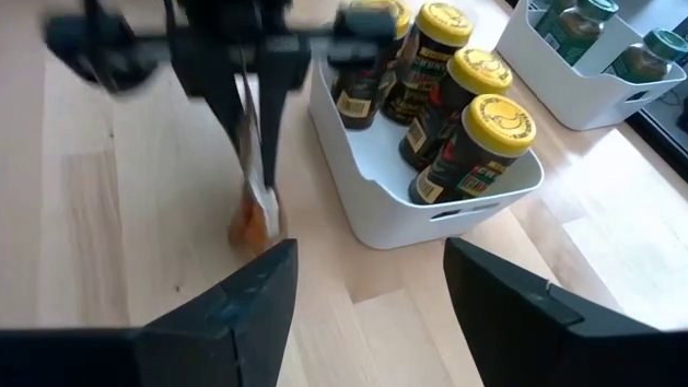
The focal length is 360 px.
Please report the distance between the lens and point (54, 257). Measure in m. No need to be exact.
About 0.24 meters.
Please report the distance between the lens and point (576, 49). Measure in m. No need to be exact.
About 0.44 meters.
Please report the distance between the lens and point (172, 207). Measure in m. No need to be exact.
About 0.27 meters.
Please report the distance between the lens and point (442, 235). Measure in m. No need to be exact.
About 0.30 meters.
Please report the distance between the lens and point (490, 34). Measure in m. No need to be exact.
About 0.54 meters.
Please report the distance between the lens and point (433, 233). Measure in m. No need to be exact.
About 0.28 meters.
